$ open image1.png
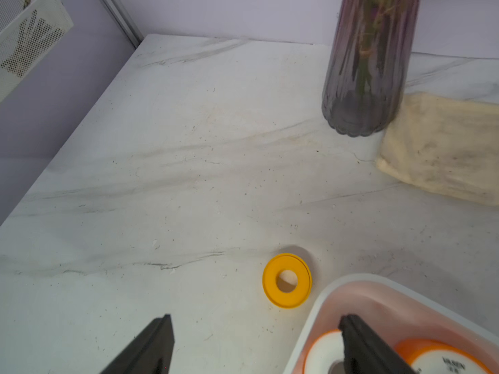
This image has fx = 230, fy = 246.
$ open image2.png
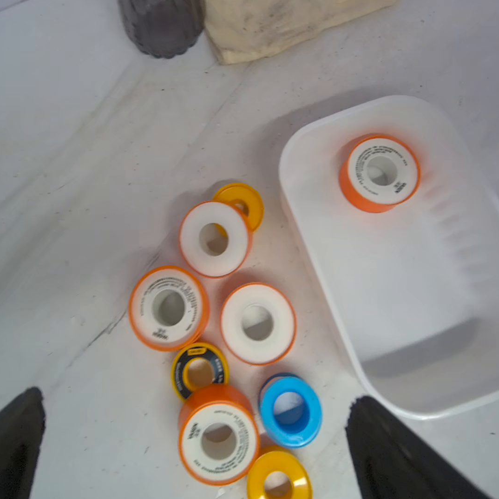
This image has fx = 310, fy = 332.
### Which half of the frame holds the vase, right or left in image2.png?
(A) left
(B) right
A

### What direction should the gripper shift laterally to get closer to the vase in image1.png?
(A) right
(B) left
A

